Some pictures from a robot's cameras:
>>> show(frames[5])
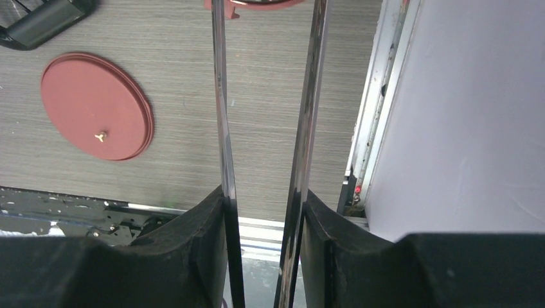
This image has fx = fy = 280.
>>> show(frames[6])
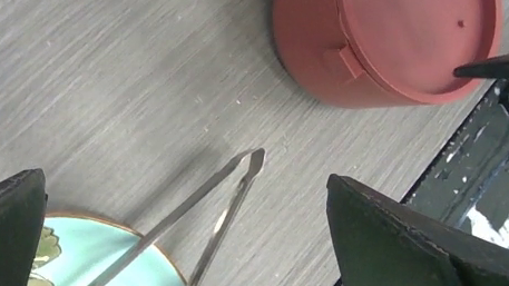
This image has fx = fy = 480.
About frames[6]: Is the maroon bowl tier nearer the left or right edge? right
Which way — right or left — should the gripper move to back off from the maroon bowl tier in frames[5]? right
